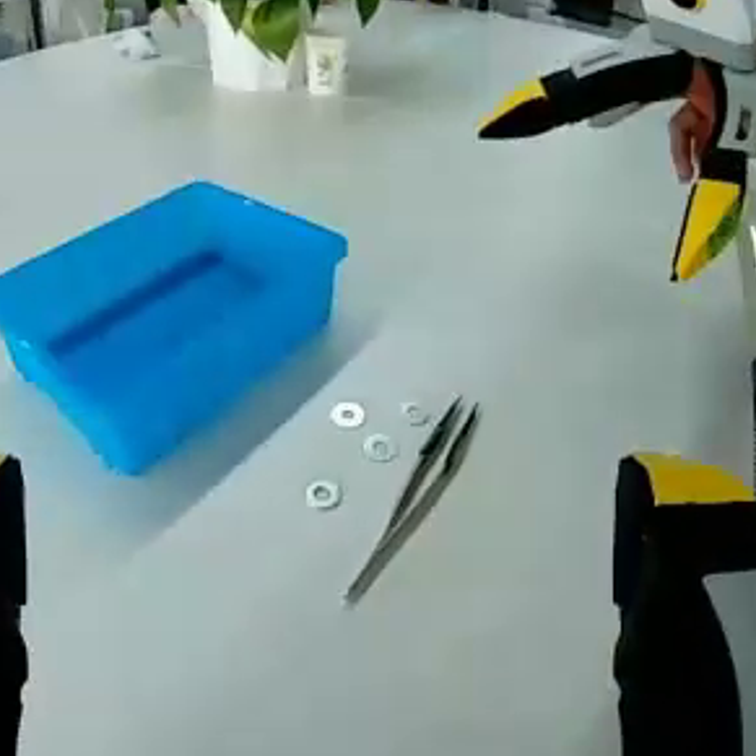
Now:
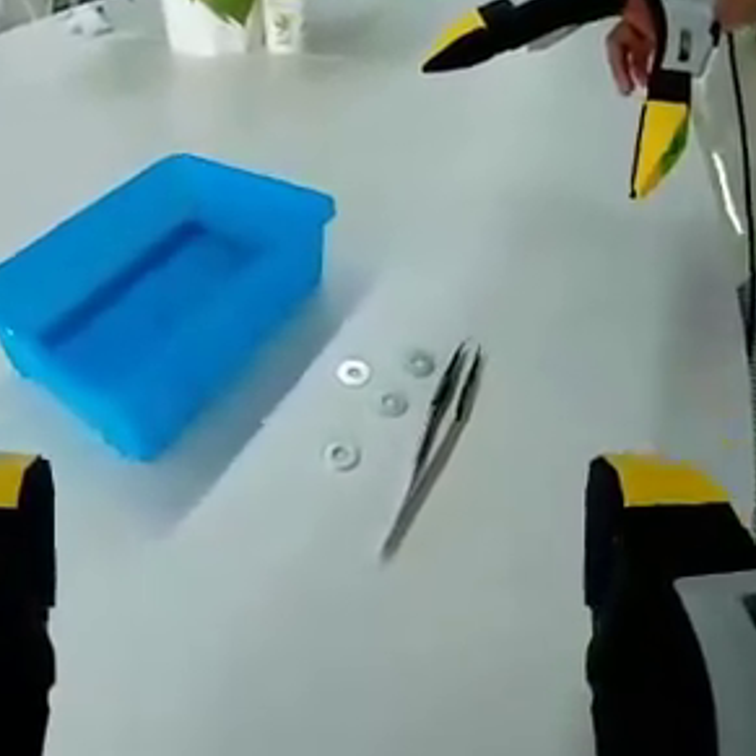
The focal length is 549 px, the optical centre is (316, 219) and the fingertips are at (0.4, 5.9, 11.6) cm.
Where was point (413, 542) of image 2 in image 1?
[384, 585]
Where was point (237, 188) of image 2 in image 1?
[255, 220]
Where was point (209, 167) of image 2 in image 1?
[227, 197]
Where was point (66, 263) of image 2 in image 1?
[80, 275]
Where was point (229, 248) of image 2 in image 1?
[242, 277]
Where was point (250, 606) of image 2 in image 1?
[215, 628]
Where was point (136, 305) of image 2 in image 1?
[145, 323]
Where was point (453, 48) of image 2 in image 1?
[510, 115]
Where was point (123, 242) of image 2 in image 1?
[139, 262]
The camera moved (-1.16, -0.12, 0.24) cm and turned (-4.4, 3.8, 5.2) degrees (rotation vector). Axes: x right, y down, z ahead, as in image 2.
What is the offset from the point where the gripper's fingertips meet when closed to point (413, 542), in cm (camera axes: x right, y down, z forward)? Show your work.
Match in image 1: (384, 585)
Lens distortion: too large to triangulate
Depth by eye ≈ 18.6 cm
Right of the camera ≈ 3.8 cm
Down from the camera ≈ 12.6 cm
Offset = (right, down, depth) − fingertips = (3.8, 12.6, 18.6) − (0.4, 5.9, 11.6) = (3.4, 6.7, 7.0) cm
Between the fingers? no
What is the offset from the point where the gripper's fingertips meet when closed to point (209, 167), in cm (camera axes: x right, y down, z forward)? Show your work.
Match in image 1: (227, 197)
Lens distortion: too large to triangulate
Depth by eye ≈ 33.3 cm
Right of the camera = (x − centre x) × depth ÷ focal length = (209 − 316) × 33.3 ÷ 549 = -6.5 cm
Down from the camera = (y − centre y) × depth ÷ focal length = (167 − 219) × 33.3 ÷ 549 = -3.2 cm
Offset = (right, down, depth) − fingertips = (-6.5, -3.2, 33.3) − (0.4, 5.9, 11.6) = (-6.9, -9.1, 21.7) cm
Between the fingers? no
